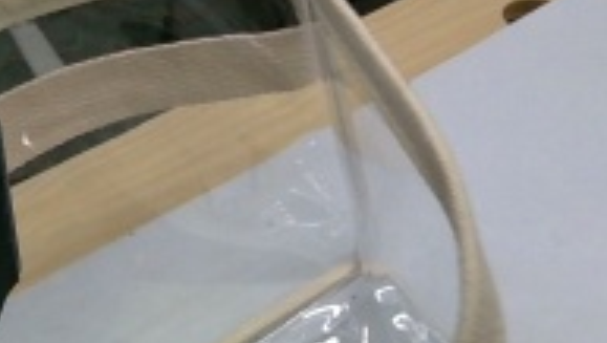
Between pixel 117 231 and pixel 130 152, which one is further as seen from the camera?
pixel 130 152

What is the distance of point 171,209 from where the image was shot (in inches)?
15.11

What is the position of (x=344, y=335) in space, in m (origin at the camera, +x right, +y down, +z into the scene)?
(0.018, 0.074, 0.313)

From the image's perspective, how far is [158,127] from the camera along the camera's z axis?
17.36 inches

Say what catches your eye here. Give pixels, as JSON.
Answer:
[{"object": "clear bag", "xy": [325, 177]}]

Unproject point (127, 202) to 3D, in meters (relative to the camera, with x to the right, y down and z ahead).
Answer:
(-0.101, 0.018, 0.390)

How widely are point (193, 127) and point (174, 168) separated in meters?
0.040

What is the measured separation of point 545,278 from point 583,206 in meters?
0.054

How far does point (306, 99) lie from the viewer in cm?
45.7

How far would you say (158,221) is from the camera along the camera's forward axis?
0.376 m

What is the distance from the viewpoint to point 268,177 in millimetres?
390

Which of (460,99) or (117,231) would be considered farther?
(460,99)

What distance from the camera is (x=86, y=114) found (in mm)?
228

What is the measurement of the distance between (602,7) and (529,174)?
0.181 meters

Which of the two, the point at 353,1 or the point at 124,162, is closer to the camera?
the point at 124,162

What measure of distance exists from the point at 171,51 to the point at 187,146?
0.690ft

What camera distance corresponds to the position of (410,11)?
533 mm

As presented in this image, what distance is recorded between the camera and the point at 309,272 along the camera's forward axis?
0.343m
